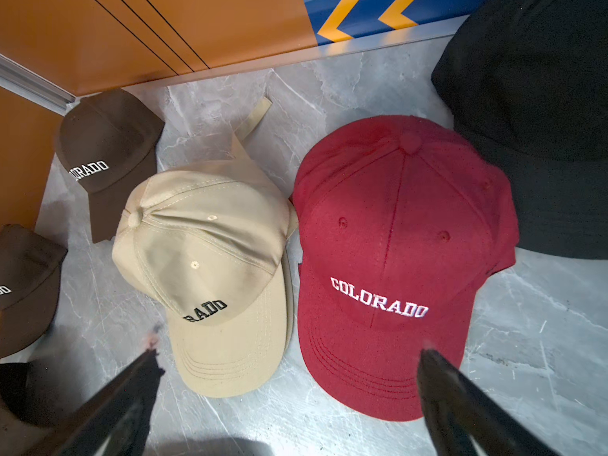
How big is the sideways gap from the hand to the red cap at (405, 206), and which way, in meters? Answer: 0.080 meters right
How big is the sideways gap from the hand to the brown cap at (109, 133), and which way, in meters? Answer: 0.275 meters left
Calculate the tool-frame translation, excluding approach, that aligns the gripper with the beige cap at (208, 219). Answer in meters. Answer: 0.079 meters left, then 0.030 meters down
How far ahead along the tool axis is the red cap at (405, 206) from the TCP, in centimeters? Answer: 10.5 centimeters
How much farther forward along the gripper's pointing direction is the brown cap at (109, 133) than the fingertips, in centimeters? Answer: 34.5 centimeters
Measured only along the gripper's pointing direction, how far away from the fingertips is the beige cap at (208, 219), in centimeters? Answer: 16.4 centimeters
